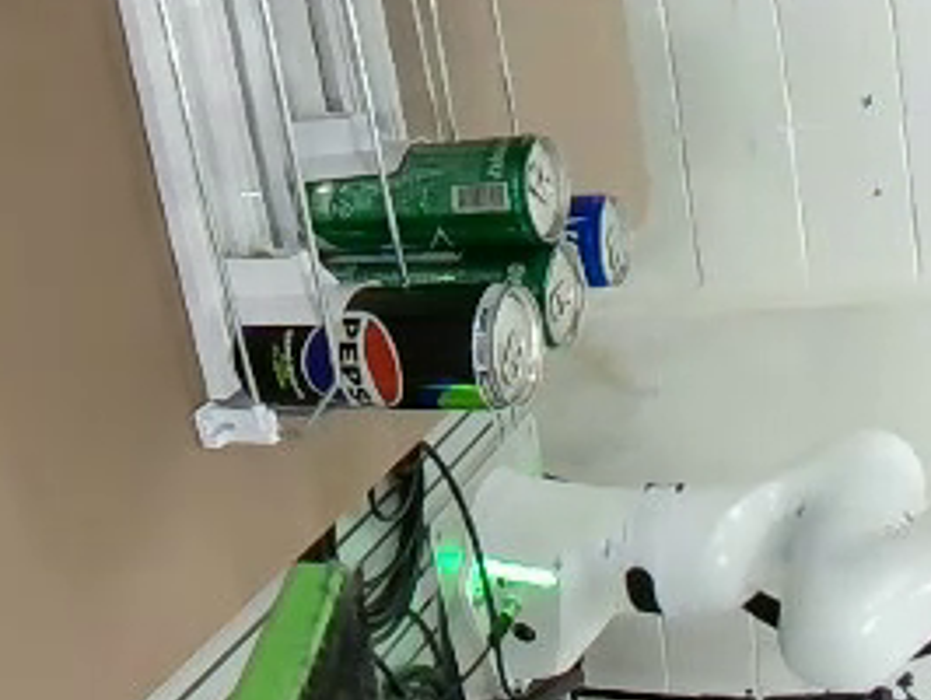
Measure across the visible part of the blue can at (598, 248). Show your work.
True size ≈ 4.8 cm
Edge pixels: (598, 194), (598, 285)
Size in the image = 285 - 194 = 91 px
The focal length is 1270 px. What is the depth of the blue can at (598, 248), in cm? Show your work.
Depth = focal length * true size / size in the image = 1270 * 4.8 / 91 = 67.0 cm
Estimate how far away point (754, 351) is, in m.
2.112
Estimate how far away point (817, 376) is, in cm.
206.4
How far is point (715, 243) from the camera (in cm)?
211.5
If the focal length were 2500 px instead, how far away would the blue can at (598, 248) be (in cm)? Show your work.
Depth = focal length * true size / size in the image = 2500 * 4.8 / 91 = 131.9 cm
